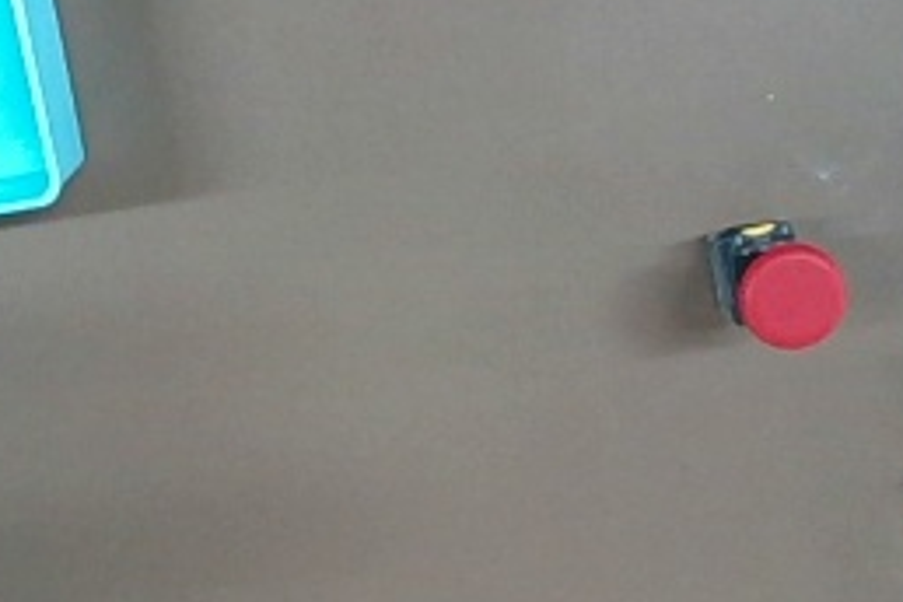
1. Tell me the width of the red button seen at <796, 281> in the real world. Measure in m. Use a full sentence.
The real width of the red button seen at <796, 281> is roughly 0.039m.
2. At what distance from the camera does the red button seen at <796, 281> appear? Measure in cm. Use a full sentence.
The camera sees the red button seen at <796, 281> at a depth of 48.6cm.
